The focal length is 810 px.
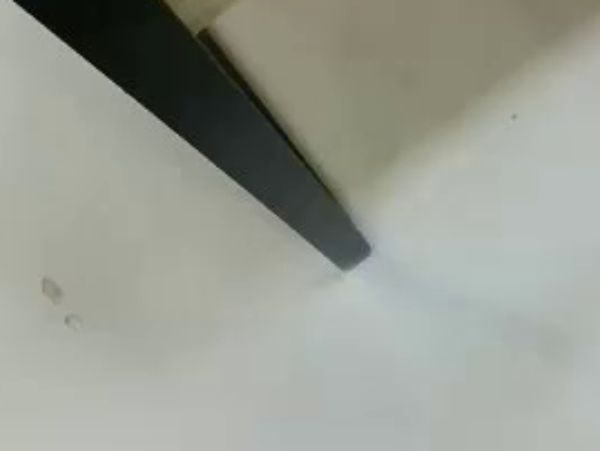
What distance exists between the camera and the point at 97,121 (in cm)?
26.9

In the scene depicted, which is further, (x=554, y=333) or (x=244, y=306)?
(x=244, y=306)

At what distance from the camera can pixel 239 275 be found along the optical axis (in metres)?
0.247

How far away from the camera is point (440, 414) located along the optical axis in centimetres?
22.6

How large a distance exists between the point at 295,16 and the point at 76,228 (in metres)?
0.101

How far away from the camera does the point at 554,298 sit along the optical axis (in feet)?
0.745

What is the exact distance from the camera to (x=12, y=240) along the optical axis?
0.266 m

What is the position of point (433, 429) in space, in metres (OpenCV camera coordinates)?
(0.039, 0.059, 0.226)

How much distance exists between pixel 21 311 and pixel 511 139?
0.554 ft

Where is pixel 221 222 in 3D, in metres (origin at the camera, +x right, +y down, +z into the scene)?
(-0.025, -0.001, 0.252)

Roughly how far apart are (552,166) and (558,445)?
83 millimetres

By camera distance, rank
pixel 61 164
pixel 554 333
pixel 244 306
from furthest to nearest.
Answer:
pixel 61 164, pixel 244 306, pixel 554 333

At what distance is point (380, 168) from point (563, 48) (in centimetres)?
7.0

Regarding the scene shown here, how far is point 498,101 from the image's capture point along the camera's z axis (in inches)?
9.58

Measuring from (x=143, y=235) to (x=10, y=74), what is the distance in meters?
0.085

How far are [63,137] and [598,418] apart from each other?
0.196m

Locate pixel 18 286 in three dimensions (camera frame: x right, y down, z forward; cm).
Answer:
(-9.6, 1.9, 26.2)

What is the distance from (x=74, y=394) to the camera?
0.821 ft

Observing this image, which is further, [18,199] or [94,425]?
[18,199]

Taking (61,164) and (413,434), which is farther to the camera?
(61,164)

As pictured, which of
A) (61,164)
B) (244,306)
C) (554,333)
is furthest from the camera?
(61,164)

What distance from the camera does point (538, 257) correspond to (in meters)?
0.231

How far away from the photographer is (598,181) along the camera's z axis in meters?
0.232
